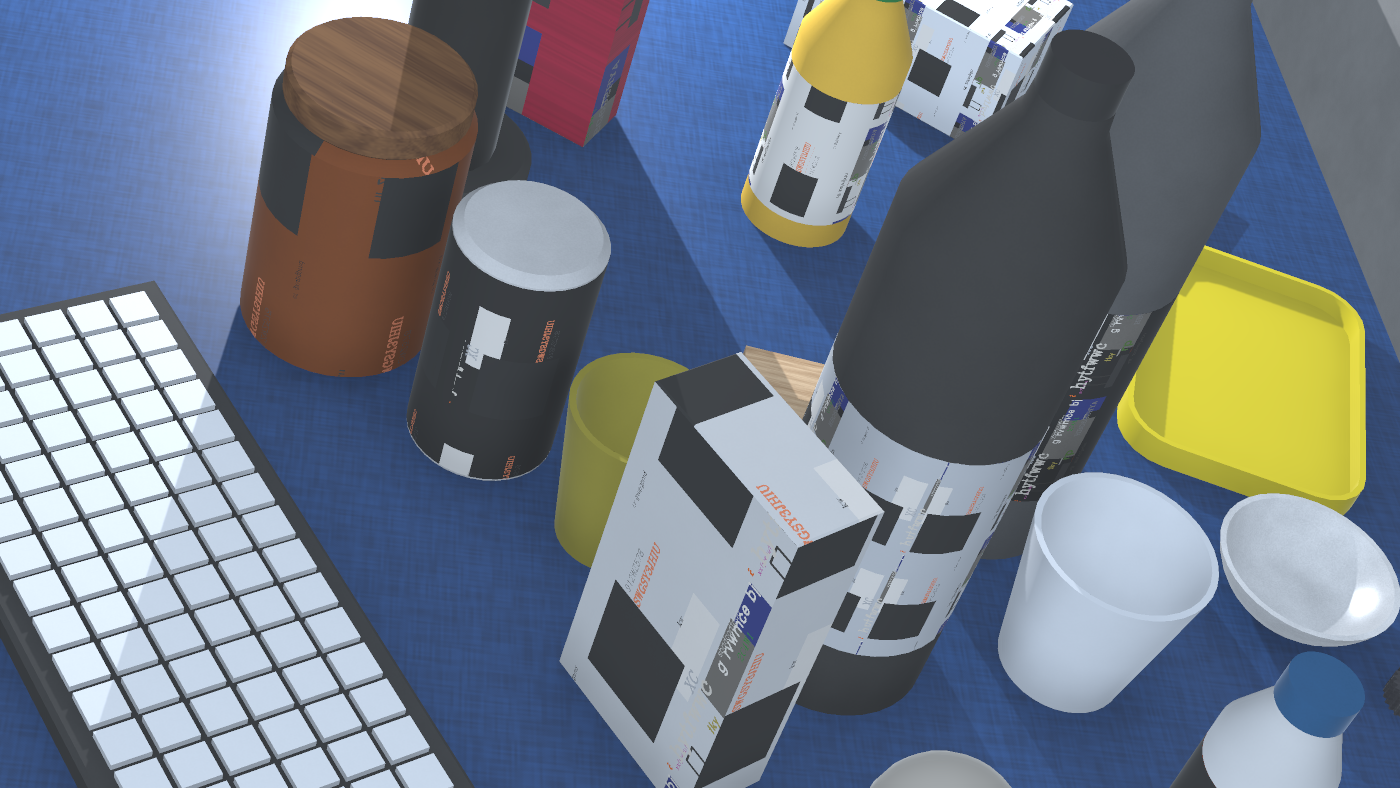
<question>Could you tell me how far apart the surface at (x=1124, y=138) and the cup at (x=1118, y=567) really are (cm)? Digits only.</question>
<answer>21.4</answer>
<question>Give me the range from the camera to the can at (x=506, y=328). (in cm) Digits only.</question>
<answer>90.9</answer>
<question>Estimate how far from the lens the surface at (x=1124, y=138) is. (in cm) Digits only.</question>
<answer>86.3</answer>
